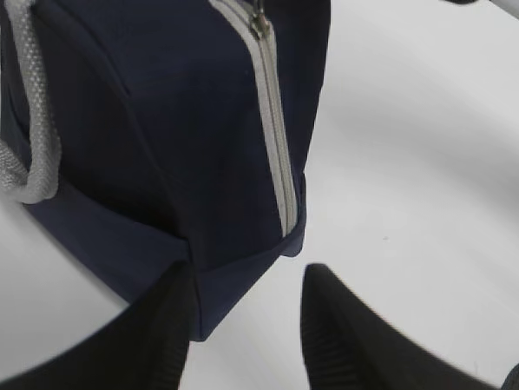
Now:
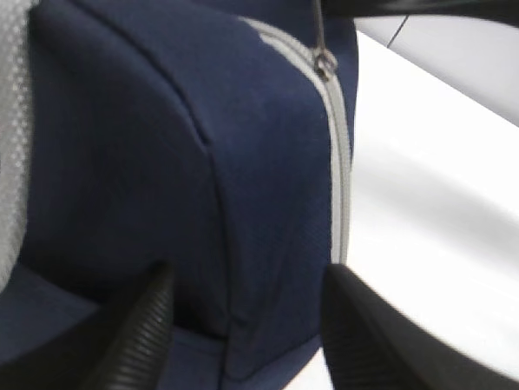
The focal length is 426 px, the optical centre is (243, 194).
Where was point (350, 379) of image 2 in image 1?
on the gripper
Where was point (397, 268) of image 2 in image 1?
[427, 242]
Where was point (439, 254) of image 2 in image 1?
[480, 233]
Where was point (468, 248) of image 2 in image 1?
[516, 232]
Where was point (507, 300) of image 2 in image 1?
out of view
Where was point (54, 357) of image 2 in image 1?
on the gripper
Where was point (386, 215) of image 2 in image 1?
[431, 189]
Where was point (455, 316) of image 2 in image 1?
[477, 295]
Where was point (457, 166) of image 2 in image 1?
out of view
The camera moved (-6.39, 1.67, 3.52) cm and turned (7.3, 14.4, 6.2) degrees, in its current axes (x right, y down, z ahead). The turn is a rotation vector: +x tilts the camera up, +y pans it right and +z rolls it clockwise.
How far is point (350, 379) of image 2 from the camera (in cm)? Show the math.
Match in image 1: it moves with the camera, so can't triangulate
Depth by eye ≈ 9.6 cm
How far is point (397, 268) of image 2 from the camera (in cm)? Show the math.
Match in image 1: (427, 242)
Lens distortion: small
With the camera's turn undone = (427, 242) rotated by (-7.3, -14.4, -6.2) degrees = (319, 279)
Disparity in x = 319 - 397 = -78 px
Pixels from centre = 319 - 243 = 76 px
Depth = (focal length * move right - pixels from centre * move ahead) / disparity = (426 * (-6.39) - 76 * 3.52) / (-78) = (-2722.14 - 267.52) / (-78) = -2989.66 / (-78) = 38.3 cm
